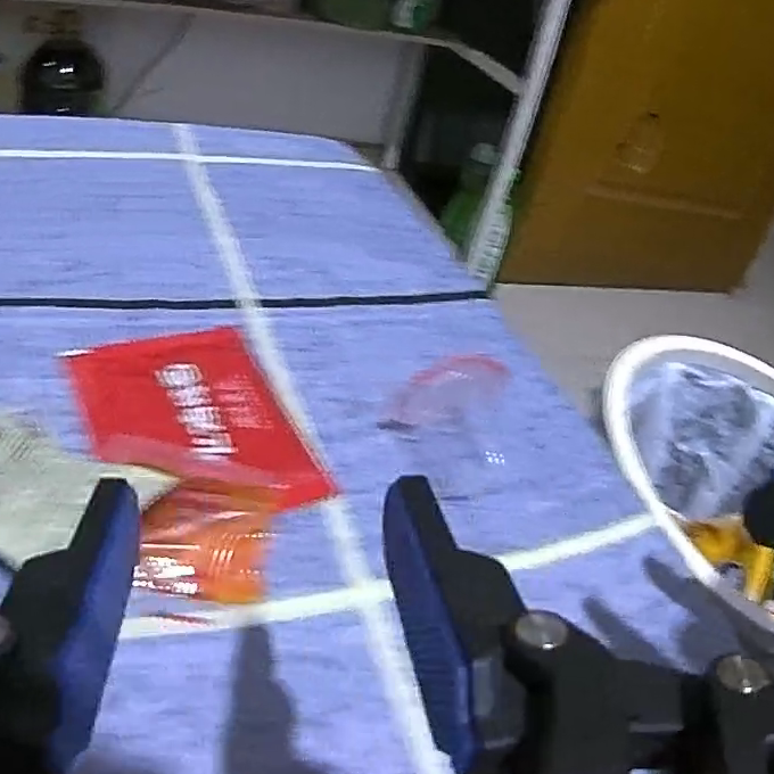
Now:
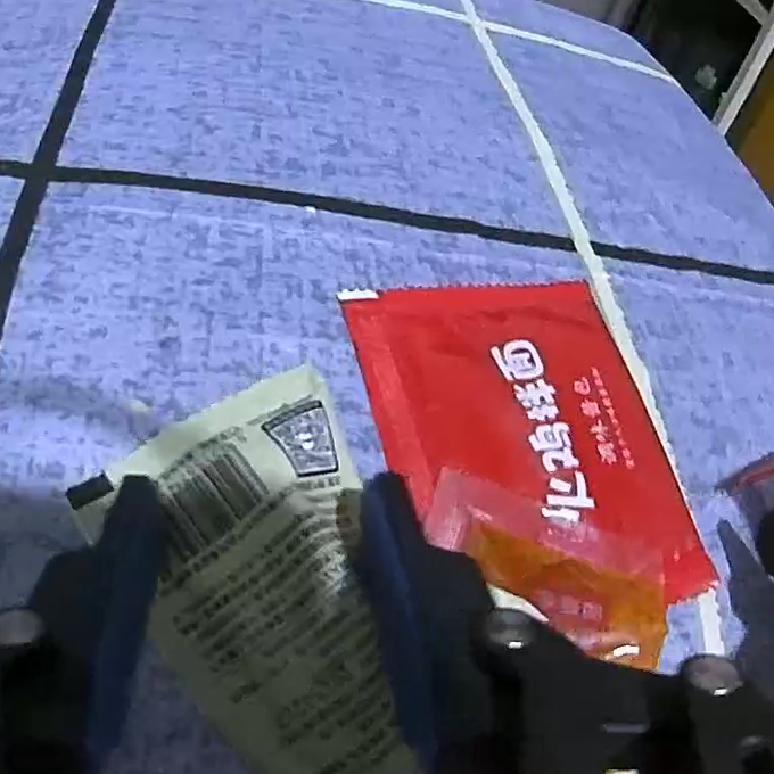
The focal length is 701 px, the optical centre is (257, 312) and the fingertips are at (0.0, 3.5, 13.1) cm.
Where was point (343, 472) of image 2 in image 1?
[54, 442]
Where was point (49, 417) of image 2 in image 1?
out of view
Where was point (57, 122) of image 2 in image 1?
out of view
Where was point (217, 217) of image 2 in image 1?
out of view
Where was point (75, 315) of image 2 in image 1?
out of view
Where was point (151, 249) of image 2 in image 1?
out of view
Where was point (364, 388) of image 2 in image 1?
[75, 402]
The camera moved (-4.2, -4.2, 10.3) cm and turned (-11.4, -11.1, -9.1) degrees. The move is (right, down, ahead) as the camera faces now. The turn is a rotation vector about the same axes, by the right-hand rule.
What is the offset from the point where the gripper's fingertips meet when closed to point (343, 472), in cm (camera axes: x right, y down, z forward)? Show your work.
In image 1: (54, 442)
Lens distortion: small
Without the rotation = (54, 442) rotated by (11.4, 11.1, 9.1) degrees = (190, 278)
Shift in y = 278 − 472 = -194 px
Pixels from centre = 278 − 312 = -34 px
Depth = (focal length × move down − pixels from centre × move ahead) / shift = (701 × (-4.2) − (-34) × 10.3) / (-194) = (-2944.2 − (-350.2)) / (-194) = -2594 / (-194) = 13.4 cm
Right of the camera = (x − centre x) × depth / focal length = (343 − 257) × 13.4 / 701 = 1.6 cm
Down from the camera = (y − centre y) × depth / focal length = (472 − 312) × 13.4 / 701 = 3.1 cm
From the fingertips = (right, down, depth) − fingertips = (1.6, 3.1, 13.4) − (0.0, 3.5, 13.1) = (1.6, -0.4, 0.3) cm
Would closing now pinch that exact spot? yes
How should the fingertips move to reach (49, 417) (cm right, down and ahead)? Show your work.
In image 1: out of view, so can't triangulate
Depth ≈ 13.7 cm
Right of the camera = (x − centre x) × depth / focal length = (49 − 257) × 13.7 / 701 = -4.1 cm
Down from the camera = (y − centre y) × depth / focal length = (417 − 312) × 13.7 / 701 = 2.1 cm
From the fingertips = (right, down, depth) − fingertips = (-4.1, 2.1, 13.7) − (0.0, 3.5, 13.1) = (-4.1, -1.4, 0.6) cm
Would closing now pinch that exact spot? maybe
